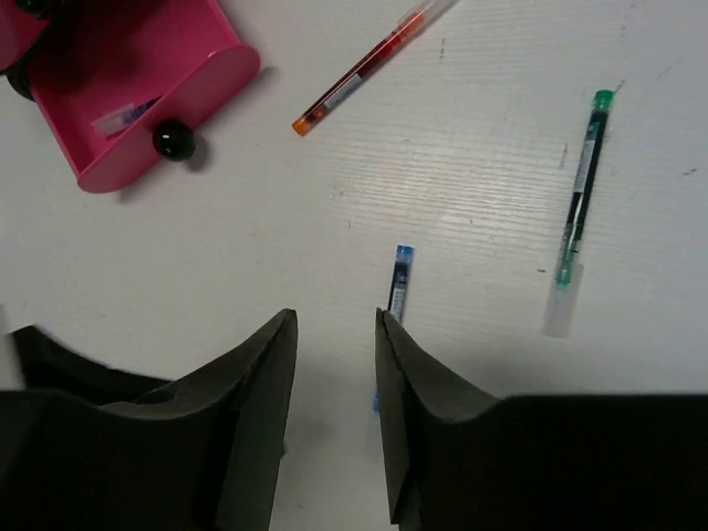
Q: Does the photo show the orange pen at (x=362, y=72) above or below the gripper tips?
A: The orange pen at (x=362, y=72) appears above the gripper tips in the photo.
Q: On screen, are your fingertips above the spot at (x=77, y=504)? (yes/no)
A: Yes.
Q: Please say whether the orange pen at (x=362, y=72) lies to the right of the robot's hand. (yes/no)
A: yes
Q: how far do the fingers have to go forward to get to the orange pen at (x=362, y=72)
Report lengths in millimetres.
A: That'd be 210 millimetres.
